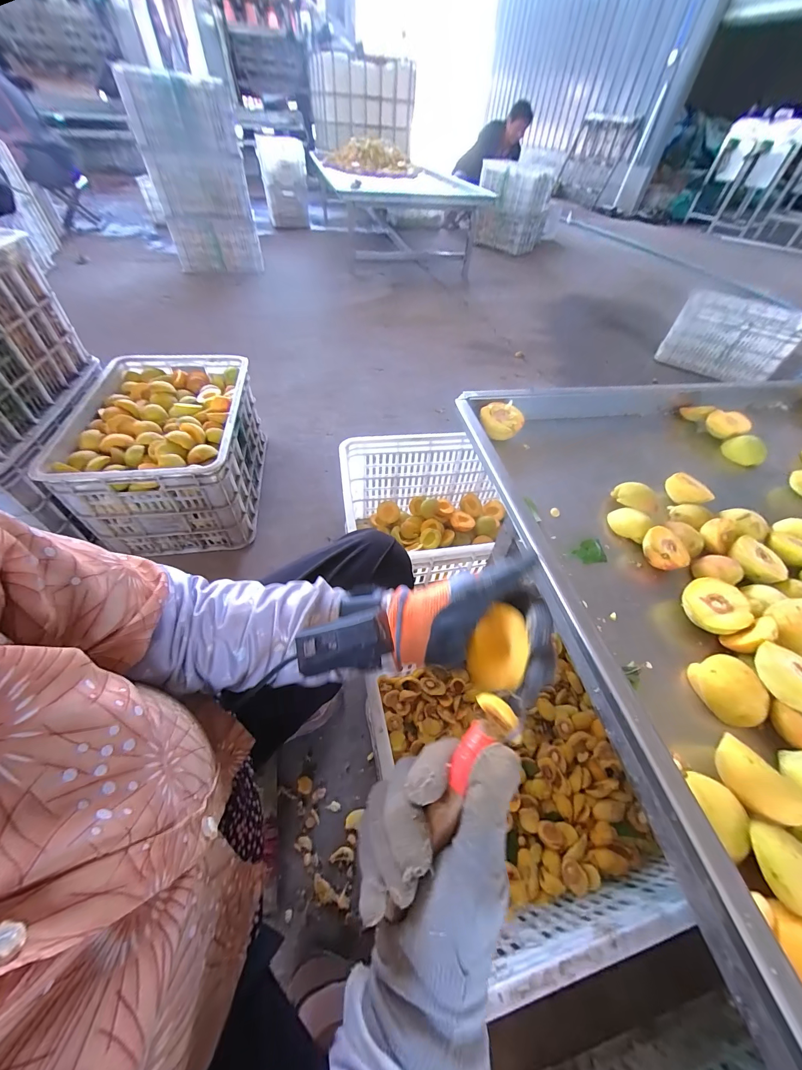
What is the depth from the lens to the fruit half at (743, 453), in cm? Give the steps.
Edge pixels: (720, 451), (766, 451)
Physical size parallel to the image plane ~ 8.5 cm
Size in the image = 766 - 720 = 46 px
Focal length ~ 340 px
Depth = focal length * physical size / size in the image = 340 * 8.5 / 46 = 62.8 cm
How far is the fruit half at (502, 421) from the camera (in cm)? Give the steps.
Edge pixels: (479, 421), (525, 421)
Physical size parallel to the image plane ~ 8.0 cm
Size in the image = 525 - 479 = 46 px
Depth = focal length * physical size / size in the image = 340 * 8.0 / 46 = 59.1 cm
